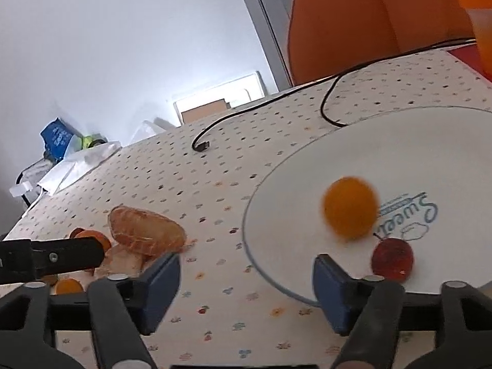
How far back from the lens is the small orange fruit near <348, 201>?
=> around 9.0 inches
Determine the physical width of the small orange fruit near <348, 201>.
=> around 1.5 inches
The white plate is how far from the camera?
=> around 9.1 inches
